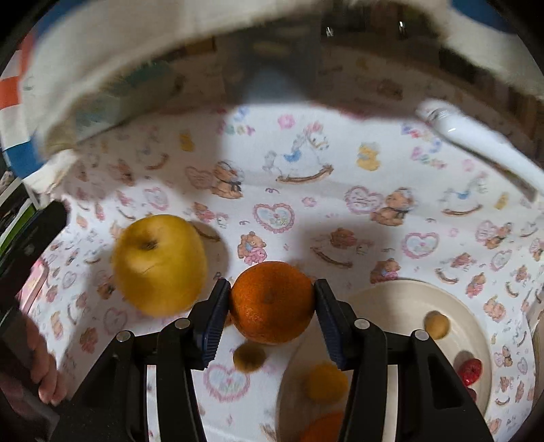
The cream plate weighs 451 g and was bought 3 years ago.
[request] From where this photo was taken, how far away is the round orange citrus fruit at pixel x=272, y=302? I need it in centimeters. Leave out the unit.
[reply] 9.9
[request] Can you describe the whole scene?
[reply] Black gripper fingers close around a round orange fruit in front of a white cloth printed with teddy bears and hearts. A larger yellow fruit sits behind it on the left, and a cream plate with small round fruits is on the right. A pale stick-like object pokes in at the upper right.
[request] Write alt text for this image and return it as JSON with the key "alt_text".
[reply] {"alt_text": "Black gripper fingers around an orange fruit over a teddy-bear-print cloth"}
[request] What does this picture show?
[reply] A black gripper has its fingers around a round orange fruit above a patterned cloth, with a yellow fruit and a plate of smaller fruits nearby.
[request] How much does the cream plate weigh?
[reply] 451 g
